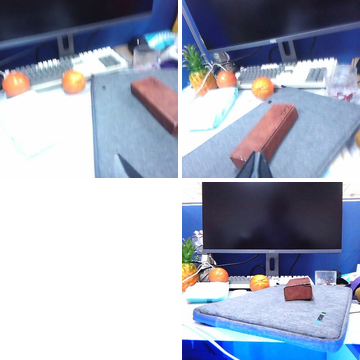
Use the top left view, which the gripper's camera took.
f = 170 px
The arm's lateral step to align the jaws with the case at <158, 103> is 21 cm right.
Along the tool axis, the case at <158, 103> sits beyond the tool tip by 24 cm.
